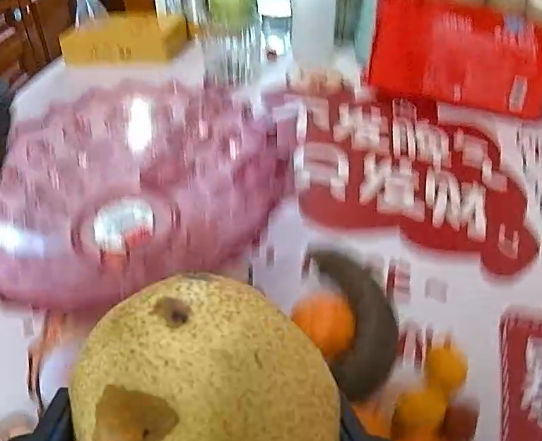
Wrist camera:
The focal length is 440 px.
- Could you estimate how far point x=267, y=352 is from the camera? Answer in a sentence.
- Point x=267, y=352 has a depth from the camera of 3.2 in.
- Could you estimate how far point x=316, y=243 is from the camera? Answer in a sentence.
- Point x=316, y=243 has a depth from the camera of 14.4 in.
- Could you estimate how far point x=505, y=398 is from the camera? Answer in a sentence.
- Point x=505, y=398 has a depth from the camera of 10.8 in.
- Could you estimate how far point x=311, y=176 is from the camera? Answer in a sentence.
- Point x=311, y=176 has a depth from the camera of 16.8 in.
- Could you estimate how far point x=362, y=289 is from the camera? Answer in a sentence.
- Point x=362, y=289 has a depth from the camera of 11.9 in.
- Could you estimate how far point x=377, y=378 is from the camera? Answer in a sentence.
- Point x=377, y=378 has a depth from the camera of 10.3 in.
